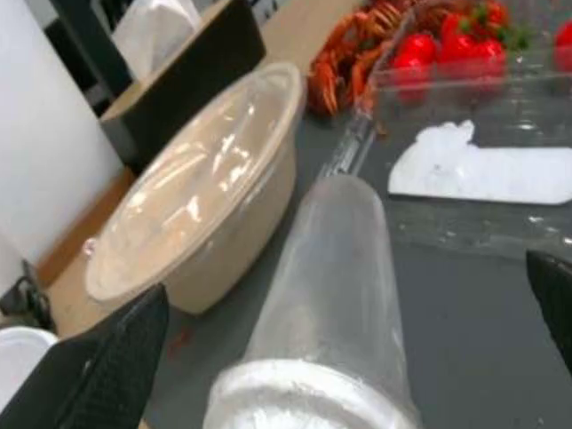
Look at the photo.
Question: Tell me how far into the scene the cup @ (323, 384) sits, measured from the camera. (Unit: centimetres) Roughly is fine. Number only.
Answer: 13

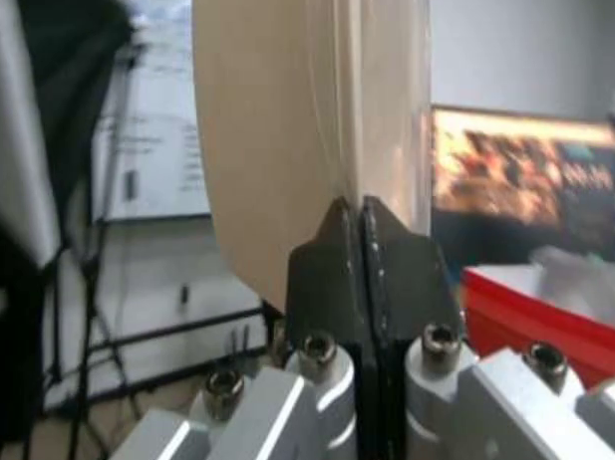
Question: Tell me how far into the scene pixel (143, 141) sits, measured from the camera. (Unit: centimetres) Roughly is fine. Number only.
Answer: 232

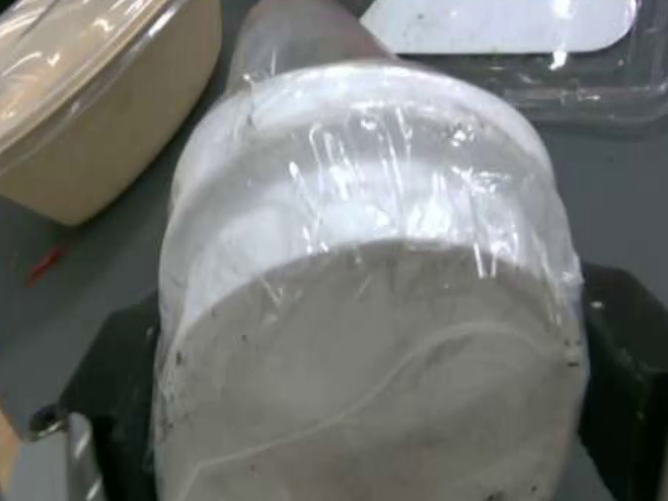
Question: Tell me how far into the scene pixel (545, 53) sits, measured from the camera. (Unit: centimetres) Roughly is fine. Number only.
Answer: 20

